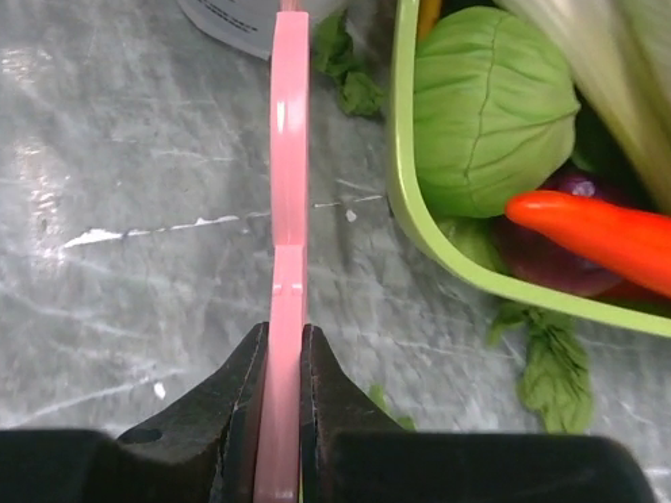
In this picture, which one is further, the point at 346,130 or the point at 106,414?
the point at 346,130

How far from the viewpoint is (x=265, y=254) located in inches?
11.63

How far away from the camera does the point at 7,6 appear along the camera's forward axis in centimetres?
27.5

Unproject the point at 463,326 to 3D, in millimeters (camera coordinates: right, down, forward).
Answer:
(76, 45, 321)

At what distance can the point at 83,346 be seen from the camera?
26.7 centimetres

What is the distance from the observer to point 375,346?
306 millimetres

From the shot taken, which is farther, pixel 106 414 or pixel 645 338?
pixel 645 338

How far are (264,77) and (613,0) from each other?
0.18 meters

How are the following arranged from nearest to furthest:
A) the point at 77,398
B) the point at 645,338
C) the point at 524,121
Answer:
1. the point at 524,121
2. the point at 77,398
3. the point at 645,338

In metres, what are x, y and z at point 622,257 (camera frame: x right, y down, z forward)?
(0.125, 0.003, 0.238)

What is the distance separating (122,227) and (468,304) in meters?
0.20

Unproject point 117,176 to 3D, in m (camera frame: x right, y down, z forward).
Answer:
(-0.117, -0.040, 0.280)

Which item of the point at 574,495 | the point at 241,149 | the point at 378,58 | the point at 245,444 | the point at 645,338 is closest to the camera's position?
the point at 574,495

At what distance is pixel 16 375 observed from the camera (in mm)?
258

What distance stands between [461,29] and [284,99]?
0.14m

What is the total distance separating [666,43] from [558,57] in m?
0.04

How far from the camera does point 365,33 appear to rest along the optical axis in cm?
32.4

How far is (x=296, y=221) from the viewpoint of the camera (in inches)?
5.47

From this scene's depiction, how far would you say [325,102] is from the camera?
1.027 feet

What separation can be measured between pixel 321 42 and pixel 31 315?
0.21 metres

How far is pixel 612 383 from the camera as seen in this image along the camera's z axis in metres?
0.34

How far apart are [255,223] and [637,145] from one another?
0.20 m

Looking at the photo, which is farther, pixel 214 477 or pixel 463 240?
pixel 463 240
